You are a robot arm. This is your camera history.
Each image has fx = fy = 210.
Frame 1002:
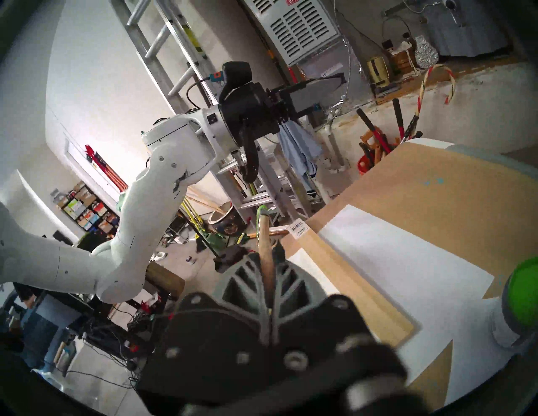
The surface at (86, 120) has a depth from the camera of 7.4 feet.
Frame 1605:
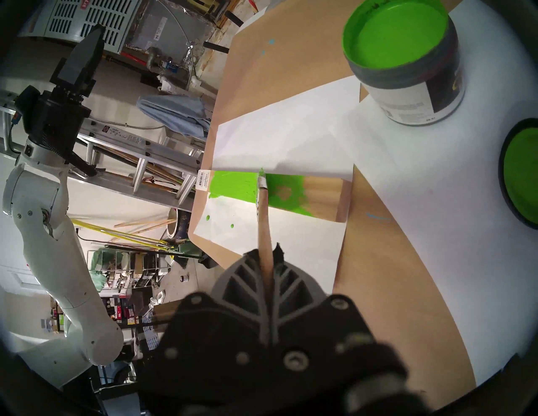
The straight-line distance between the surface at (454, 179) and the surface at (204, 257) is 6.3 feet.
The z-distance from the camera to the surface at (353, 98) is 0.6 feet.
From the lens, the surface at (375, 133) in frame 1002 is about 3.7 feet away.
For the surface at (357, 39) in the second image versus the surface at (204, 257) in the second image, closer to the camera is the surface at (357, 39) in the second image.
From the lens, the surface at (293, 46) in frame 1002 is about 3.6 feet away.
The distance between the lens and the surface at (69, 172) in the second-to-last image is 12.1 feet.
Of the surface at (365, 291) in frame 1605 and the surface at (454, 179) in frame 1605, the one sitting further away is the surface at (365, 291) in frame 1605.
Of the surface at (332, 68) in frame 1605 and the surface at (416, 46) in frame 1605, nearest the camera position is the surface at (416, 46) in frame 1605.
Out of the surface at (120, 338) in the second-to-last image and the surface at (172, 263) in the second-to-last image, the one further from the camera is the surface at (172, 263) in the second-to-last image.
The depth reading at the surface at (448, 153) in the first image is 1.1 feet.
